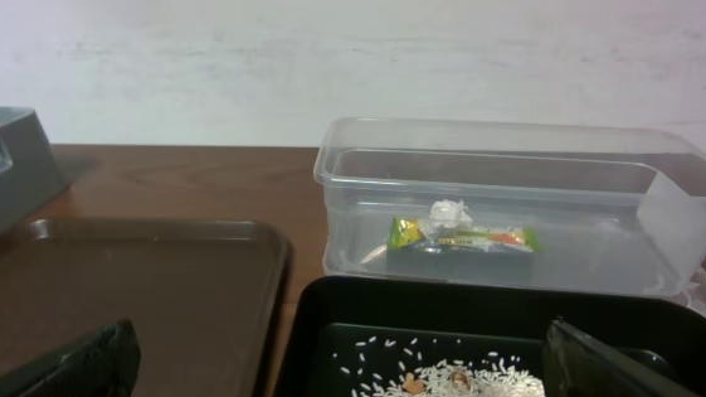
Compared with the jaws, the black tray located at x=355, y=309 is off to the right.
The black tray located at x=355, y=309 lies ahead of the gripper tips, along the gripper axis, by 18 centimeters.
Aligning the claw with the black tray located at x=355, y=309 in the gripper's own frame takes 2 centimeters right and 13 centimeters down.
